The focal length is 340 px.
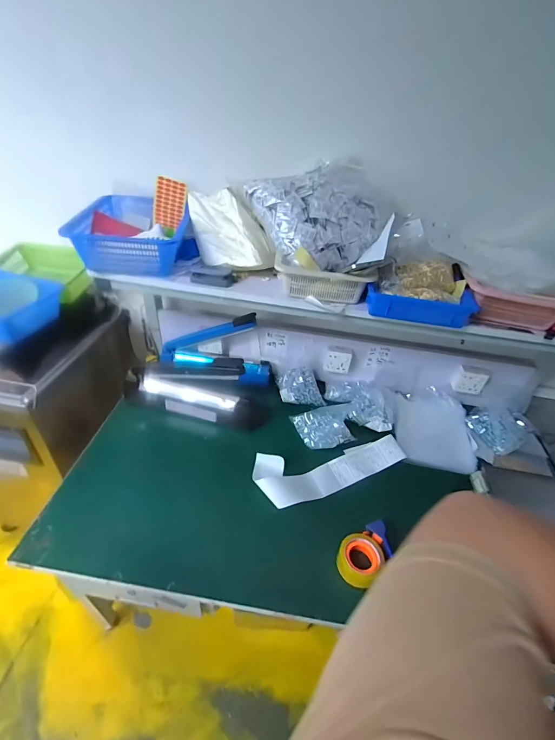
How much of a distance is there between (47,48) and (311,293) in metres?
1.61

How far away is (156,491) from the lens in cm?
94.1

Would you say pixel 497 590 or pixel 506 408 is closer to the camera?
pixel 497 590

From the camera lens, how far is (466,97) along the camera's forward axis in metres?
0.86

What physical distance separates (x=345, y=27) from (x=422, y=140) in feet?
1.52

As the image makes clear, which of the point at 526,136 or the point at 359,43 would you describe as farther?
the point at 359,43

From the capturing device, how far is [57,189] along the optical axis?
1679 mm

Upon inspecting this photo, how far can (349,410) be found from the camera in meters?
1.09

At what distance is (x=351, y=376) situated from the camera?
1.21 metres

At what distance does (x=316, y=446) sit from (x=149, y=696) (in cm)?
97.7

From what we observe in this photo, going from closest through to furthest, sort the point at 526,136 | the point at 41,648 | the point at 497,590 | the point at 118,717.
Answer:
1. the point at 497,590
2. the point at 526,136
3. the point at 118,717
4. the point at 41,648

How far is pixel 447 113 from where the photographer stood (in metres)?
0.93

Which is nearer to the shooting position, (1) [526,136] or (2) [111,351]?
(1) [526,136]

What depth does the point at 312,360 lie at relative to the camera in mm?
1186

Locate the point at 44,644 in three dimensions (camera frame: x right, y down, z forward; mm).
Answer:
(-796, 936, 1160)

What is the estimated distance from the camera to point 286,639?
1149 mm

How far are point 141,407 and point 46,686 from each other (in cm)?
93.1

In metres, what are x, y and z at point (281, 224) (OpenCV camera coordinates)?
(0.009, -0.338, 0.791)

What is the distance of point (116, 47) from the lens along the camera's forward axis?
1368 mm

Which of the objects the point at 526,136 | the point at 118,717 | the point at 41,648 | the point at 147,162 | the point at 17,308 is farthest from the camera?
the point at 147,162

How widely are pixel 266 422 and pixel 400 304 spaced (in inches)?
21.09

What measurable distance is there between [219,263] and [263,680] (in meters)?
1.32

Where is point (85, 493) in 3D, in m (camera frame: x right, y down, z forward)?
(-0.498, 0.320, 0.881)
